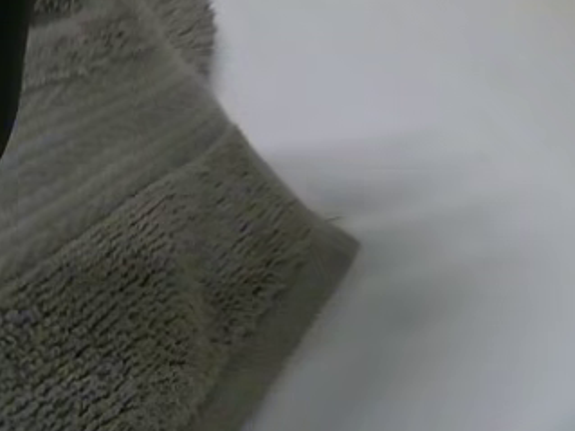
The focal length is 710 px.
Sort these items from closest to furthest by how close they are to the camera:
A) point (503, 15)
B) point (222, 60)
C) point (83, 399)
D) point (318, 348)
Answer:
point (83, 399) < point (318, 348) < point (222, 60) < point (503, 15)

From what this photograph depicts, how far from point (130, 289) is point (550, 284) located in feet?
0.580

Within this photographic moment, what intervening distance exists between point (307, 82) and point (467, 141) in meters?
0.084

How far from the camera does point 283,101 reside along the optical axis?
287 millimetres

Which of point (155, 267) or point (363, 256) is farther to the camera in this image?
point (363, 256)

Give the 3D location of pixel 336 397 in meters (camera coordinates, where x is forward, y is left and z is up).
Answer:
(0.223, -0.015, -0.055)

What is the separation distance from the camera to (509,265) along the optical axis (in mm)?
289

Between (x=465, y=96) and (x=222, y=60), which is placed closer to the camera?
(x=222, y=60)

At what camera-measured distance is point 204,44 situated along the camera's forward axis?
28.6cm

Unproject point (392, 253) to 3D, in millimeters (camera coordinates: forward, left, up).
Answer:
(266, -39, -14)

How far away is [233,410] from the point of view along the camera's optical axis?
20.7cm

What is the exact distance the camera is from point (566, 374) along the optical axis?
269 mm

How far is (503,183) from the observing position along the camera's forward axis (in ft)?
1.055

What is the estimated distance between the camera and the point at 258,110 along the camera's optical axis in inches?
10.95

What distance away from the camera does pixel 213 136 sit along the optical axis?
249 millimetres

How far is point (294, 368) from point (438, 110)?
16.1 centimetres

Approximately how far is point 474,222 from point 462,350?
6.4 centimetres
